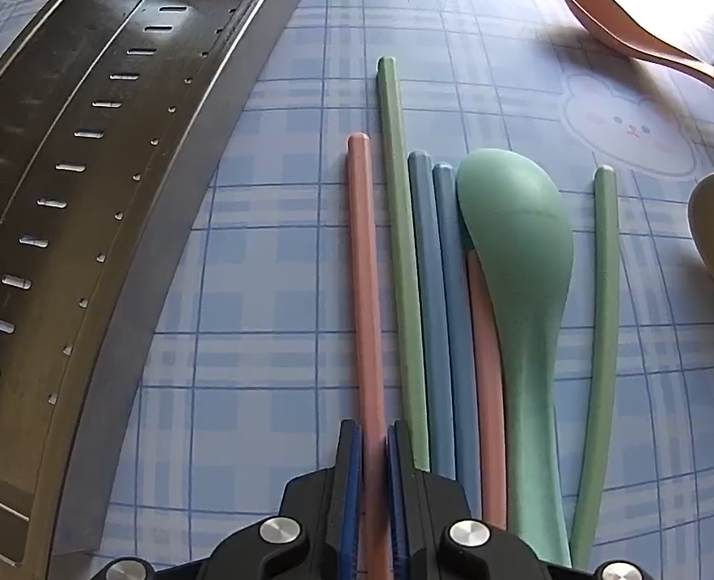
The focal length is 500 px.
Q1. i need the depth for the point at <284, 143>
A. 7 in
B. 3 in
A1. A. 7 in

Q2. Which is more close to camera, the point at <204, 13> or the point at <404, 193>?
A. the point at <204, 13>
B. the point at <404, 193>
A2. B. the point at <404, 193>

Q3. Given the point at <460, 133> and the point at <618, 480>, return the one closer to the camera.
A. the point at <618, 480>
B. the point at <460, 133>
A3. A. the point at <618, 480>

